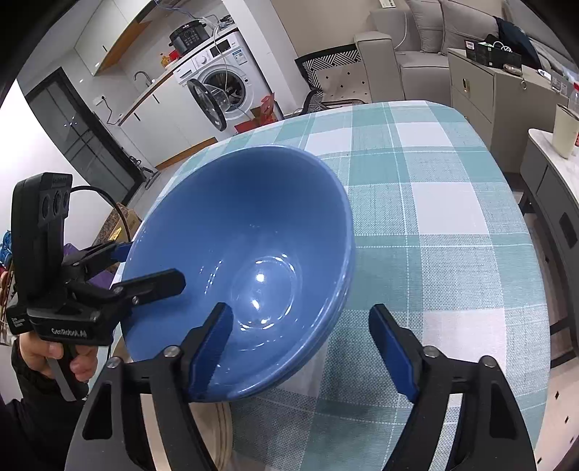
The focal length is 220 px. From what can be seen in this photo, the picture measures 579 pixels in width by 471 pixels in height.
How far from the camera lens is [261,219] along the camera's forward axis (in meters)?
0.182

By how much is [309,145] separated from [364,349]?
310 mm

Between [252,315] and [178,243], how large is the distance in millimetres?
89

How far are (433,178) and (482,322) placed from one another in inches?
6.57

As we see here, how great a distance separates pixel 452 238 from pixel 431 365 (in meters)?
0.155

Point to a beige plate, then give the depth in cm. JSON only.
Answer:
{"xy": [220, 431], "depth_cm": 12.6}

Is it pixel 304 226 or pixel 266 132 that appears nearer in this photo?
pixel 304 226

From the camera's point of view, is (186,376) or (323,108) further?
(323,108)

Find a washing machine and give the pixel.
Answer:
[221,87]

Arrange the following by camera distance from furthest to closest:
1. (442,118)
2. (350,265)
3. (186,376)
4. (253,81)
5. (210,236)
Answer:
(253,81), (442,118), (210,236), (350,265), (186,376)

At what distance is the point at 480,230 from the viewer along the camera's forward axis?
162 mm

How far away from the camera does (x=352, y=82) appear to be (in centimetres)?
147.4

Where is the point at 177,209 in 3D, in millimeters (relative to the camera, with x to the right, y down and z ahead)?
(-106, -36, 170)

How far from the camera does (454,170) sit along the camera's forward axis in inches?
8.18

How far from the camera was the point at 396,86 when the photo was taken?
2.820 ft

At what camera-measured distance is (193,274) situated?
176 millimetres

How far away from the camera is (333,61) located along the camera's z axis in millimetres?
1326

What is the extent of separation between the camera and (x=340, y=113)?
14.65 inches

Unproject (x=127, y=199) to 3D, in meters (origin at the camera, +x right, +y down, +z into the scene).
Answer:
(-1.993, -0.597, 1.946)
